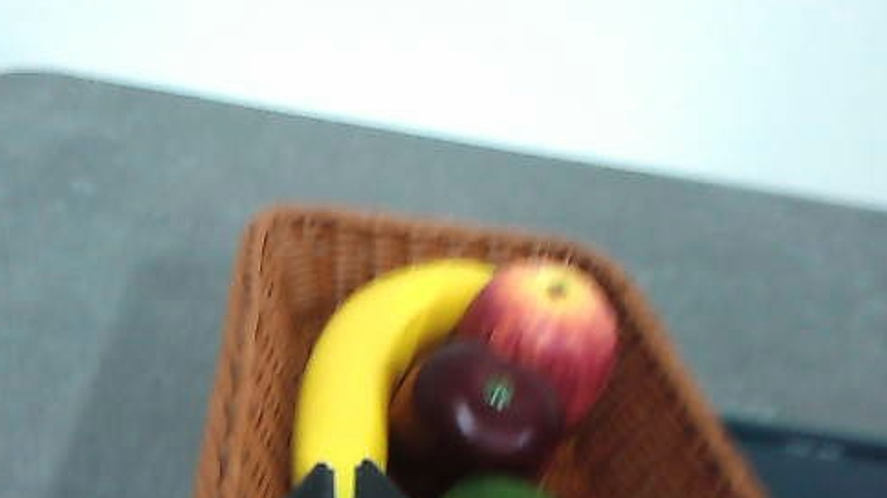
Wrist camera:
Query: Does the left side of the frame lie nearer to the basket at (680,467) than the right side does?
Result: No
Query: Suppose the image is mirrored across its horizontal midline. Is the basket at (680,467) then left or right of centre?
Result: Right
